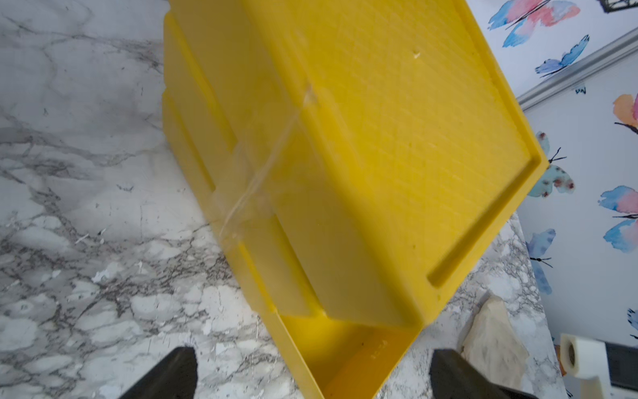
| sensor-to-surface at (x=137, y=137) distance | 10.8 inches. |
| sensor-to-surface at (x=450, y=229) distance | 5.1 inches. |
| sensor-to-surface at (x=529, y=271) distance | 23.6 inches. |
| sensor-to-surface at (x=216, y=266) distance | 11.0 inches. |
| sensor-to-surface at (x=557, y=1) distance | 18.6 inches. |
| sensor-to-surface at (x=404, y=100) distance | 5.5 inches. |
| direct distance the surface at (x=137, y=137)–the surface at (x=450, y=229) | 11.6 inches. |
